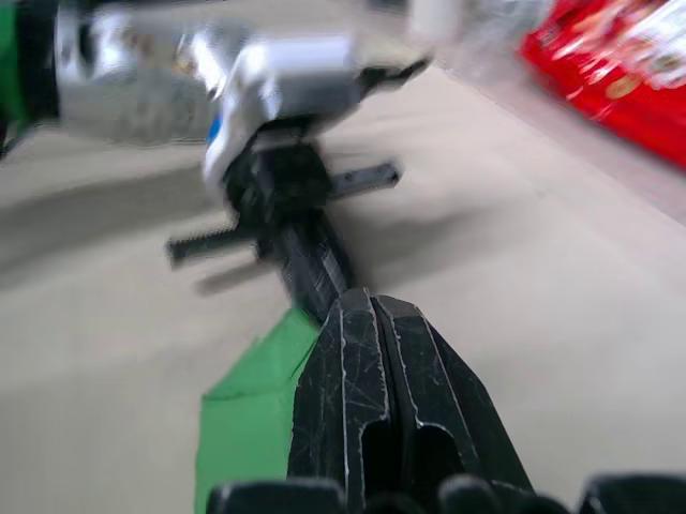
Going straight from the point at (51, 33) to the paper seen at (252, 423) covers 18.7 cm.
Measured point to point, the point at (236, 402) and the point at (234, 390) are 0.5 cm apart.
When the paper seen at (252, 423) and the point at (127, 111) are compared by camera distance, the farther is the point at (127, 111).
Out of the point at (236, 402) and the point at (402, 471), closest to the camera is the point at (402, 471).
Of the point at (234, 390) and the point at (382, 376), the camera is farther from the point at (234, 390).
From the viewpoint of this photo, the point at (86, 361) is 16.9 cm away.
